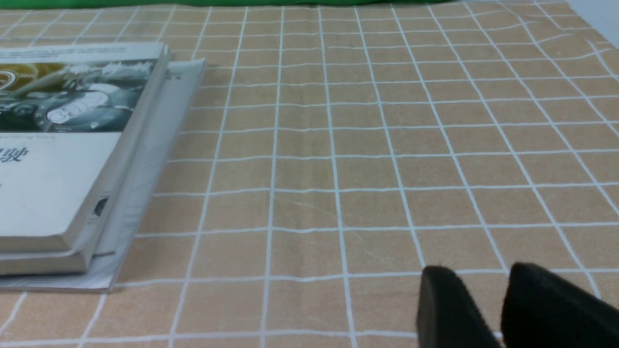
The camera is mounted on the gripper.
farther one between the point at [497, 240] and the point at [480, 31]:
The point at [480, 31]
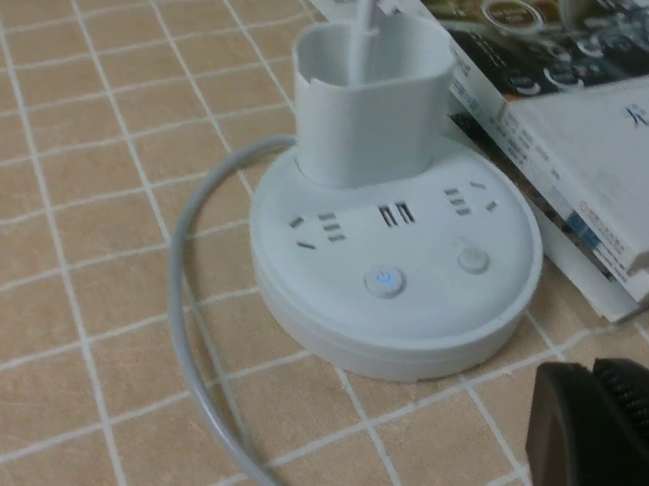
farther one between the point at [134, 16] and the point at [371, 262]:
The point at [134, 16]
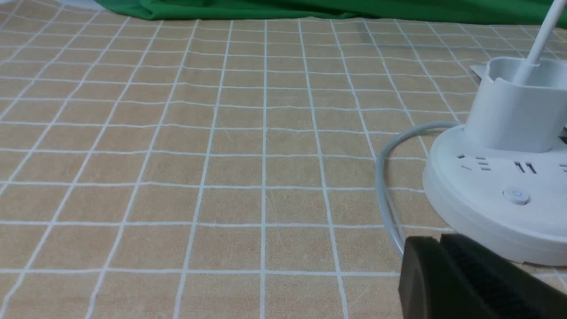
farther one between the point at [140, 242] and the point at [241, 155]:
The point at [241, 155]
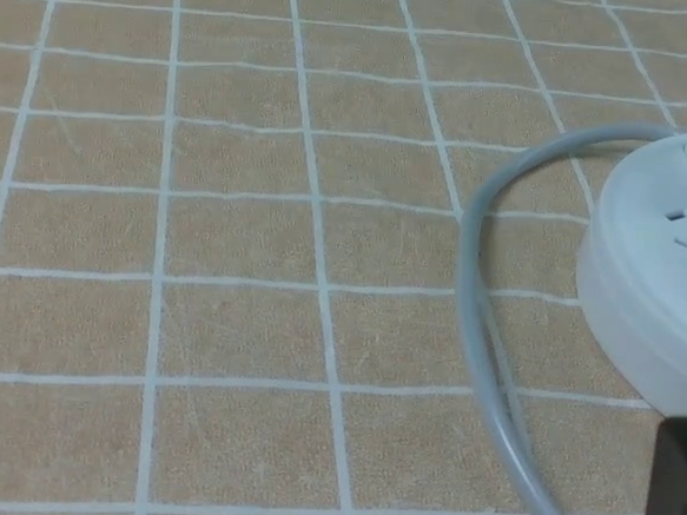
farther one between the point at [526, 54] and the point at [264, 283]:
The point at [526, 54]
